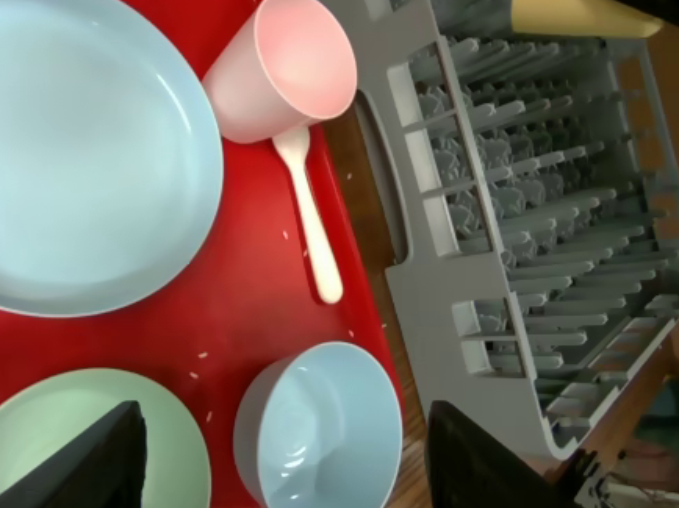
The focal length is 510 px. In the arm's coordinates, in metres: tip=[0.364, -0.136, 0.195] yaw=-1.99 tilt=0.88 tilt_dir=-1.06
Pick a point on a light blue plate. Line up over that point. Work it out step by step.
Light blue plate: pixel (30, 150)
Where the gripper would land: (69, 382)
Error right in the picture ≈ -0.023 m
Error up in the picture ≈ 0.118 m
Picture right, in the arm's axes = (cos(yaw), sin(yaw)) = (cos(-1.99), sin(-1.99)) = (-0.407, -0.913)
Picture up, in the arm's axes = (-sin(yaw), cos(yaw)) = (0.913, -0.407)
Move = error right × picture right + error up × picture up = -0.023 × (-0.407, -0.913) + 0.118 × (0.913, -0.407) = (0.117, -0.027) m
New position = tip + move = (0.364, -0.136) + (0.117, -0.027) = (0.481, -0.163) m
Length of the move = √(0.117² + (-0.027)²) = 0.120 m
Lined up before moving (within 0.02 m)? 0.120 ≥ 0.02, so no
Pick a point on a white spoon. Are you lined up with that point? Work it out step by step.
White spoon: pixel (298, 144)
Where the gripper would land: (69, 382)
Error right in the picture ≈ 0.152 m
Error up in the picture ≈ 0.166 m
Picture right, in the arm's axes = (cos(yaw), sin(yaw)) = (cos(-1.99), sin(-1.99)) = (-0.407, -0.913)
Picture up, in the arm's axes = (-sin(yaw), cos(yaw)) = (0.913, -0.407)
Move = error right × picture right + error up × picture up = 0.152 × (-0.407, -0.913) + 0.166 × (0.913, -0.407) = (0.090, -0.206) m
New position = tip + move = (0.364, -0.136) + (0.090, -0.206) = (0.454, -0.342) m
Length of the move = √(0.090² + (-0.206)²) = 0.225 m
Lined up (within 0.02 m)? 0.225 ≥ 0.02, so no
